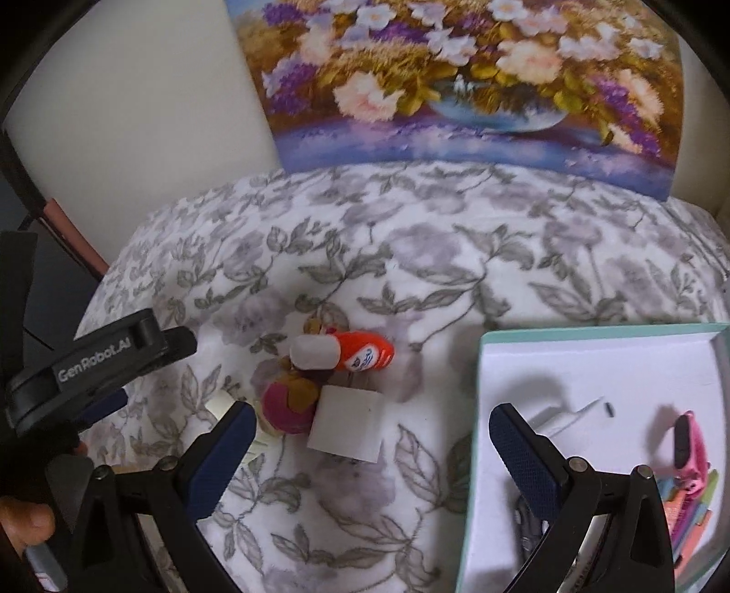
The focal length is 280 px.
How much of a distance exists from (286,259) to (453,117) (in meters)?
0.257

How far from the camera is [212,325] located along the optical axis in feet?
0.789

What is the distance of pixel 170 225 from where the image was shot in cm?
42.7

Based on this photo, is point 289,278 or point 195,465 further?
point 289,278

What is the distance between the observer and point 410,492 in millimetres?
149

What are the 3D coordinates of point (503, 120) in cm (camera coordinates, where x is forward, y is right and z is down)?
(23.9, 15.7, -23.5)

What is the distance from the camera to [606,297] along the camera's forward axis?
0.174m

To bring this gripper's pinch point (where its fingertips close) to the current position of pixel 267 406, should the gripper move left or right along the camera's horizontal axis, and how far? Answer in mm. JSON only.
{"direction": "left", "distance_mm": 67}

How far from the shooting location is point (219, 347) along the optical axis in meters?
0.239

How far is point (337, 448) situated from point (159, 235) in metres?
0.540

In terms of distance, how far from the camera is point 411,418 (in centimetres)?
17.3

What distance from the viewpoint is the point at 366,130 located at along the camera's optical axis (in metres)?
0.301

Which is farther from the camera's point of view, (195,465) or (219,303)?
(219,303)

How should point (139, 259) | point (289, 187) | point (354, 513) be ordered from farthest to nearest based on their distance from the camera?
point (139, 259) > point (289, 187) > point (354, 513)

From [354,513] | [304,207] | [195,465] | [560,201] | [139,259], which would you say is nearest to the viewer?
[195,465]

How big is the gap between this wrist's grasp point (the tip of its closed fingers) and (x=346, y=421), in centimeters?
3.8

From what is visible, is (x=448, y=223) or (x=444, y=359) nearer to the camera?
(x=444, y=359)

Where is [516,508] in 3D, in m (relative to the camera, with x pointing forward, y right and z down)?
(0.122, 0.087, 0.111)

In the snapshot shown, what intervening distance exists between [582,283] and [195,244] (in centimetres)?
47.8

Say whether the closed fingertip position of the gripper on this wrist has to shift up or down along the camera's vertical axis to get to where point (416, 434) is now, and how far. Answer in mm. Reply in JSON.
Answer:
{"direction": "down", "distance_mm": 36}

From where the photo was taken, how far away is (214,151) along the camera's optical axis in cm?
39.9

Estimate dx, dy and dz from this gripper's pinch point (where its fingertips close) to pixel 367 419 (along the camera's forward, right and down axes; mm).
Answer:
(25, -2, 20)

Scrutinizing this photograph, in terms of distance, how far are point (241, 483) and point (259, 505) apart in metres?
0.023

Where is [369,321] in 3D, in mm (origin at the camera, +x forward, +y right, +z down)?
(216, -1, 0)

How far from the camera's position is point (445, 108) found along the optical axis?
0.825ft

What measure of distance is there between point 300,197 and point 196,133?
30.9 cm

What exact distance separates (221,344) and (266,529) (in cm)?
17.0
